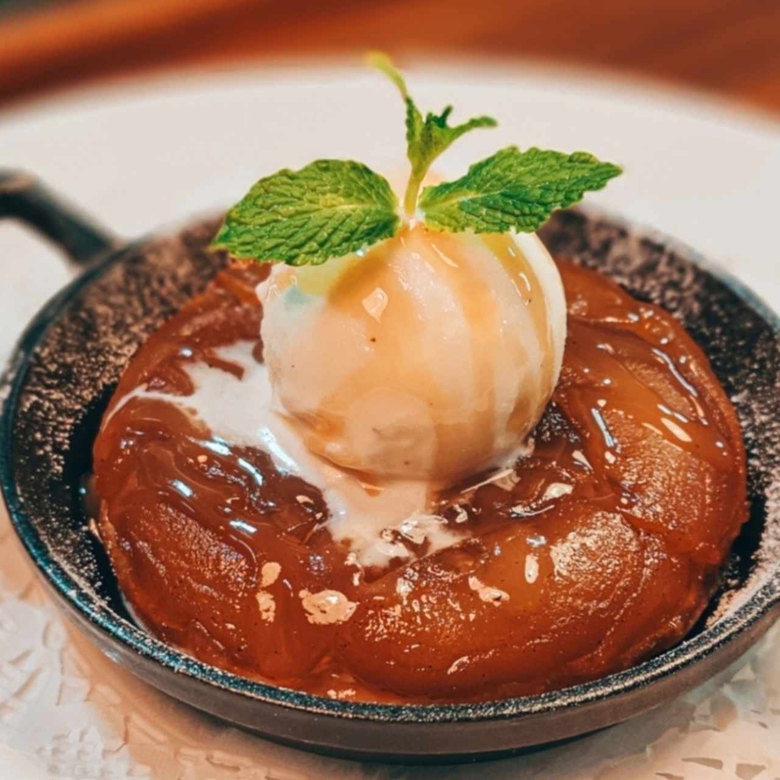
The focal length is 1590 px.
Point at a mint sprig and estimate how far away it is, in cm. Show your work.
Pixel: (371, 203)
Opposite edges: (222, 225), (615, 166)
Size in the image = √((615 - 222)² + (225 - 166)²) = 397 px
True size ≈ 6.9 cm
Distance from the camera = focal length · true size / size in the image = 1590 · 6.9 / 397 = 27.6 cm
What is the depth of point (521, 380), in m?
0.280
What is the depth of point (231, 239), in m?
0.276
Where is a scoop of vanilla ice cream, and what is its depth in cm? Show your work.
Pixel: (417, 351)
Opposite edges: (270, 375), (565, 328)
Size in the image = √((565 - 270)² + (375 - 328)²) = 299 px
True size ≈ 5.2 cm
Distance from the camera = focal length · true size / size in the image = 1590 · 5.2 / 299 = 27.7 cm
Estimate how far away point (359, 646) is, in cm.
26.7
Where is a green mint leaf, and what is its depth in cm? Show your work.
Pixel: (513, 190)
Opposite edges: (423, 212), (616, 166)
Size in the image = √((616 - 423)² + (212 - 166)²) = 198 px
True size ≈ 3.5 cm
Distance from the camera = focal length · true size / size in the image = 1590 · 3.5 / 198 = 28.1 cm
